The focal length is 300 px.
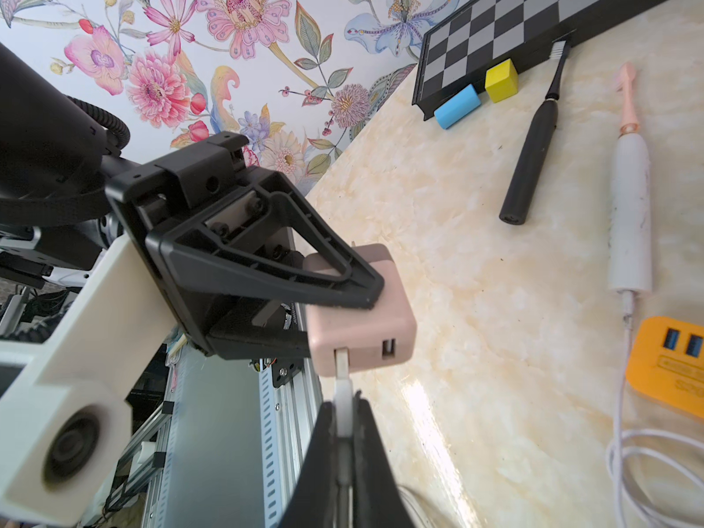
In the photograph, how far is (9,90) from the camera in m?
0.12

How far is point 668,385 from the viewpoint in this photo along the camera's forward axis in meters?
0.18

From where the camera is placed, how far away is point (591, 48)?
325 mm

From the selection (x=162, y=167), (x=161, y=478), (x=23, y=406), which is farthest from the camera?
(x=161, y=478)

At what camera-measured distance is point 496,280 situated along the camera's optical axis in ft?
1.01

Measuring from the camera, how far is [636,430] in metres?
0.21

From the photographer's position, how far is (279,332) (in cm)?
14.1

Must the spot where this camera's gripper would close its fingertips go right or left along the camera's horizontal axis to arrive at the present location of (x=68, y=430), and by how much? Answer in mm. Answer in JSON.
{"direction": "left", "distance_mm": 85}

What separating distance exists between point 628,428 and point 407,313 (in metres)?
0.22

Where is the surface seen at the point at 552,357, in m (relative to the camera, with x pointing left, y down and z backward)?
(-0.166, 0.072, -0.254)

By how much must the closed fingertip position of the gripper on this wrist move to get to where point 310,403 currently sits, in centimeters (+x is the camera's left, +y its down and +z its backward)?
(5.9, 14.0, -33.5)

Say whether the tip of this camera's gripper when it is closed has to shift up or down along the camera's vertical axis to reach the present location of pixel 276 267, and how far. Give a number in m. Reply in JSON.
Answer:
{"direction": "up", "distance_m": 0.046}

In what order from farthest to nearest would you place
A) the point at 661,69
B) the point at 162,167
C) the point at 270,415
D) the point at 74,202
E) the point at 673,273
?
the point at 270,415 → the point at 661,69 → the point at 673,273 → the point at 74,202 → the point at 162,167

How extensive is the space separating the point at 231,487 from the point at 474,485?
414 millimetres

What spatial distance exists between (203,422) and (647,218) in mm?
766

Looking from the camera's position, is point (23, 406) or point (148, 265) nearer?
point (23, 406)

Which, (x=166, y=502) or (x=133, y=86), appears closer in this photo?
(x=133, y=86)

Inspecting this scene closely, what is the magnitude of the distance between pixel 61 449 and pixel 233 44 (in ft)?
2.03

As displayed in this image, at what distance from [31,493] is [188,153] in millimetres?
113

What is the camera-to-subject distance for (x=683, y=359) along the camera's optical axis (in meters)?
0.18

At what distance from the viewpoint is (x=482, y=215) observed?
13.53 inches

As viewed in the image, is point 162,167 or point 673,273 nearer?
point 162,167

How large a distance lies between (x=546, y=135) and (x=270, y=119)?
51.1cm

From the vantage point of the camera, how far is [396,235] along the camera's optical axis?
0.43 meters

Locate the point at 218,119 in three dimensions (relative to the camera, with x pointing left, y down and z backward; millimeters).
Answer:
(276, -277, -589)

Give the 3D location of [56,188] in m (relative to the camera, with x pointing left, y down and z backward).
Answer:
(0.143, -0.034, -0.136)

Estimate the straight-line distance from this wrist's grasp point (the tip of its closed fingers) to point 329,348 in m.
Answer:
0.02
